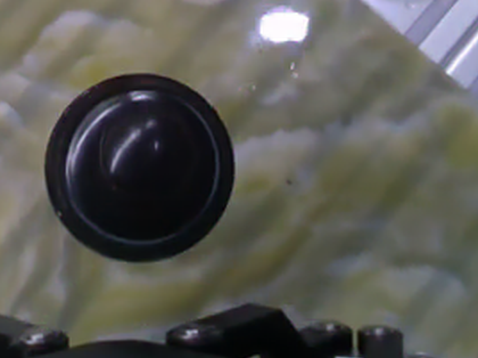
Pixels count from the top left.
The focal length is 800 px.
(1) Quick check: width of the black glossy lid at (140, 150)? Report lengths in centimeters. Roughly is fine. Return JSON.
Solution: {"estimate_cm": 6}
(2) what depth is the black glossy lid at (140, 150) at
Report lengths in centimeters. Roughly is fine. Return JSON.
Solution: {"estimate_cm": 24}
